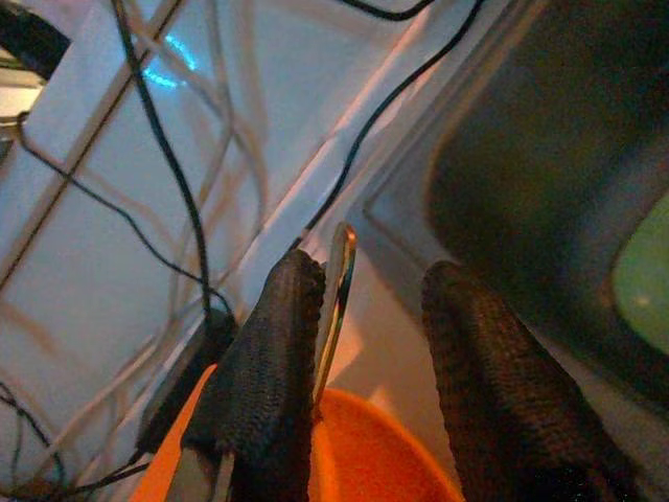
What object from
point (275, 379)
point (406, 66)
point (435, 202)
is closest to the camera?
point (275, 379)

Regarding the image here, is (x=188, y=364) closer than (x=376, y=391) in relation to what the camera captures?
No

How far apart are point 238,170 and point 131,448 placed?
0.302 meters

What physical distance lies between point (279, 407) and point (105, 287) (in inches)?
15.15

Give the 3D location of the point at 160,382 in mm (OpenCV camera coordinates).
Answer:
(-177, 127, 415)

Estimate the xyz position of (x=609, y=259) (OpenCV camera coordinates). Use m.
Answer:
(0.194, 0.005, 0.301)

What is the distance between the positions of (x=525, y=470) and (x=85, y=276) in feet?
1.350

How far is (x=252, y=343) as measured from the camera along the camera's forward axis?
2.71 inches

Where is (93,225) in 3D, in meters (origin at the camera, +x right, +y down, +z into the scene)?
(-0.213, -0.024, 0.364)

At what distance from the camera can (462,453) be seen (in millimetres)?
73

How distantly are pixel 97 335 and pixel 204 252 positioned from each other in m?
0.171

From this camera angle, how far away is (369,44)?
359mm

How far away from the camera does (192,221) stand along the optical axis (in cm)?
30.4

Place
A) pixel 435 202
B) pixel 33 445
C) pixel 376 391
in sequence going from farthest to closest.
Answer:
pixel 33 445 > pixel 435 202 > pixel 376 391

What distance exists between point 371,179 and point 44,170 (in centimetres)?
25.6

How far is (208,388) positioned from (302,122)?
33.9 cm

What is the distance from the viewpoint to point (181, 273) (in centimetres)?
38.0

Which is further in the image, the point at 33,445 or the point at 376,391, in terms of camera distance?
the point at 33,445

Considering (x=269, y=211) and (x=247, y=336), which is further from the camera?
(x=269, y=211)

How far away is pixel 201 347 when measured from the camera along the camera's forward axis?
0.365m

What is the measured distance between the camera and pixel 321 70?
36.2cm

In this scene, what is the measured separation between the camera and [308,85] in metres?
0.365

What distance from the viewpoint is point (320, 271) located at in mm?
92
